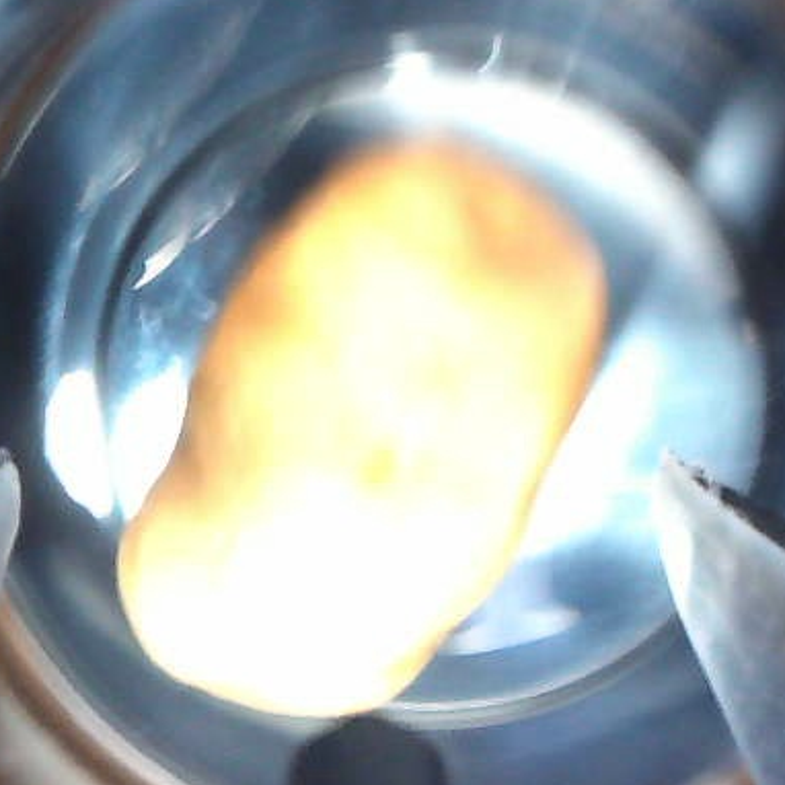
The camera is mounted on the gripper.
Question: Relative to the gripper, how far over to the left or right is the potato?
Answer: right: 0.5 cm

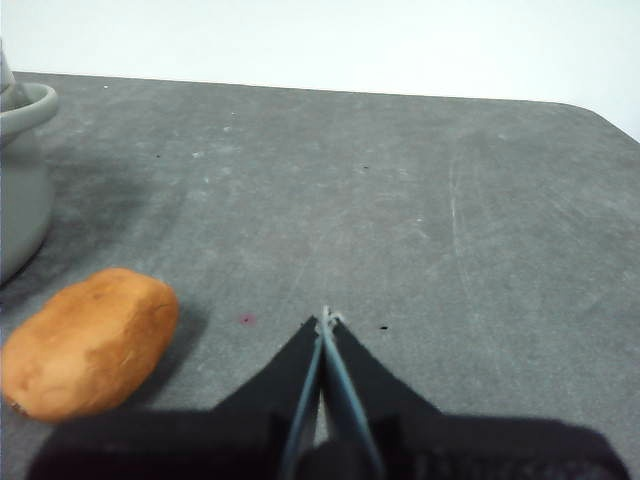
Question: Relative to the gripper, how far over to the left or right is the potato?
Answer: left: 11.1 cm

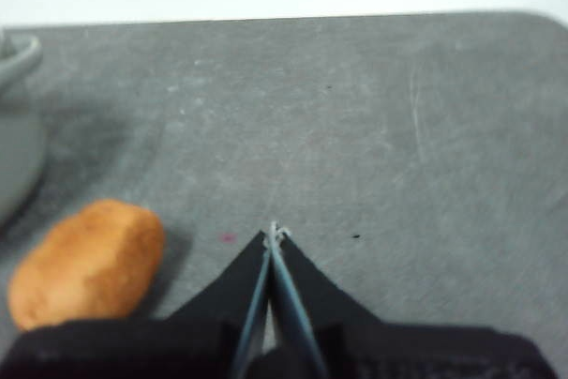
Question: Relative to the gripper, how far over to the left or right is the potato?
Answer: left: 9.3 cm

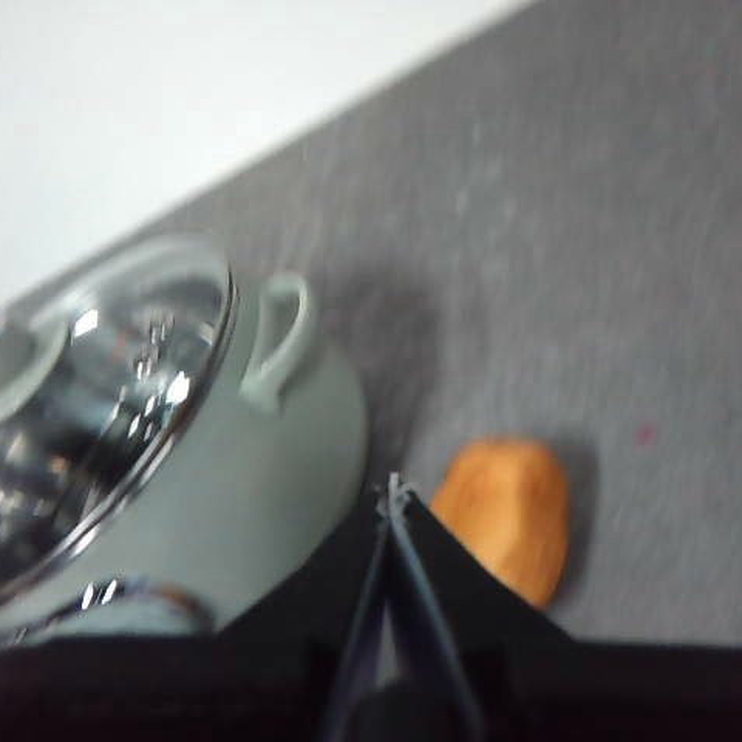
Question: Relative to the gripper, how far over to the left or right is the lid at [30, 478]?
Answer: left: 22.0 cm

